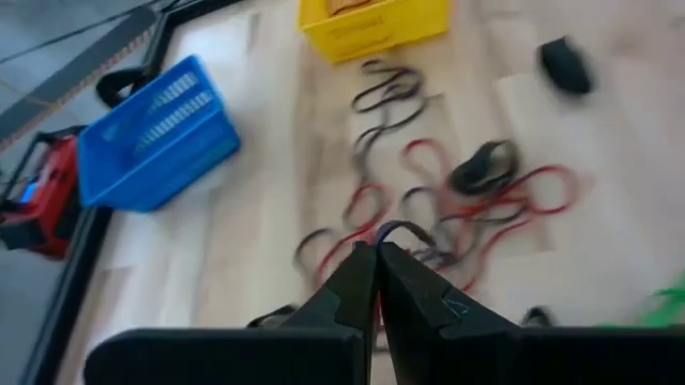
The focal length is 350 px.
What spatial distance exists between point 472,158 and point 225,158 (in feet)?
0.78

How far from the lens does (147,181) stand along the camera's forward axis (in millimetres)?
317

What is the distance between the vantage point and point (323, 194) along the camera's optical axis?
29.6cm

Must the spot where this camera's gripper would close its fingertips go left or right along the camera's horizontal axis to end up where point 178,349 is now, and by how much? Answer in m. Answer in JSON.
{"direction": "left", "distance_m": 0.027}

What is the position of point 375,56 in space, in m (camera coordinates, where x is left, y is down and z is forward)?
(-0.030, -0.143, 0.355)

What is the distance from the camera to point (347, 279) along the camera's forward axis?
0.08 m

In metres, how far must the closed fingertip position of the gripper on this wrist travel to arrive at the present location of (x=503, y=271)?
0.15

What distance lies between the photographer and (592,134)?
0.24 m

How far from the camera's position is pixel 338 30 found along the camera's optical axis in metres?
0.33

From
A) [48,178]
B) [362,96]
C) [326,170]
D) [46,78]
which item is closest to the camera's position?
[326,170]

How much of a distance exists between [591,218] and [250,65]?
37.8 centimetres

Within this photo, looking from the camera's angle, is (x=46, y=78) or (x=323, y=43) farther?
(x=46, y=78)

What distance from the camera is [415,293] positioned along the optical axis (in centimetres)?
7.1

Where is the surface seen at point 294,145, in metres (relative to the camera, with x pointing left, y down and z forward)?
(0.049, -0.048, 0.332)

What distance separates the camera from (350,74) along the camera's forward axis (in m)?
0.35

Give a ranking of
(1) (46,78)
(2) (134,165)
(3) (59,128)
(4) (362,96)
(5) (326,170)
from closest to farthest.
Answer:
(5) (326,170) < (4) (362,96) < (2) (134,165) < (3) (59,128) < (1) (46,78)

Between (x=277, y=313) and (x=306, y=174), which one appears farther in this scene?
(x=306, y=174)

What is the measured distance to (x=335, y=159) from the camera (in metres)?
0.31

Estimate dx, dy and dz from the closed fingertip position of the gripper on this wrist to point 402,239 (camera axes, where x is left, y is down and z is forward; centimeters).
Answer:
(-3.2, 1.3, 14.4)

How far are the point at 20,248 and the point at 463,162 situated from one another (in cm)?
162.2

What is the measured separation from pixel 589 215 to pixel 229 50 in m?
0.43

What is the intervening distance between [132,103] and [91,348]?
0.789 ft

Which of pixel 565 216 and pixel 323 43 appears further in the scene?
pixel 323 43

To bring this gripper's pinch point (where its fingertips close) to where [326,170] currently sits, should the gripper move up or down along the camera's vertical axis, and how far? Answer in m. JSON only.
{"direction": "up", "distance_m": 0.041}

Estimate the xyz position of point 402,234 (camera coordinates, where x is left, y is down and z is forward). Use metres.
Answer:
(-0.042, 0.029, 0.255)

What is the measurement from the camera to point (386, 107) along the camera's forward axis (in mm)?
317

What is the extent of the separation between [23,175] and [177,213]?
1.46 m
